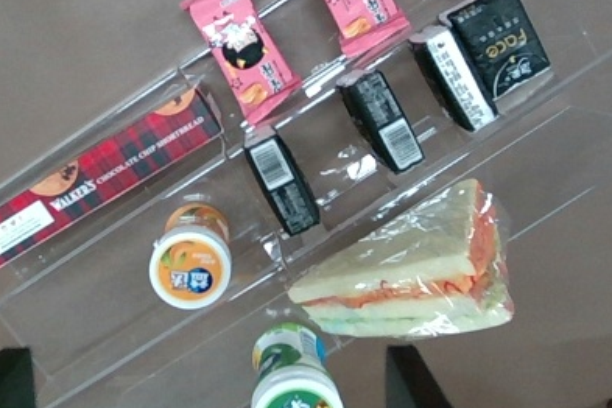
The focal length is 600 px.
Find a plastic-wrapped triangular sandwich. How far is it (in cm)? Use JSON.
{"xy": [424, 276], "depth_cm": 33.3}
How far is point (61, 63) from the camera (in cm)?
54.8
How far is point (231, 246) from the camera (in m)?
0.554
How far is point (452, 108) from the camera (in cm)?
42.3
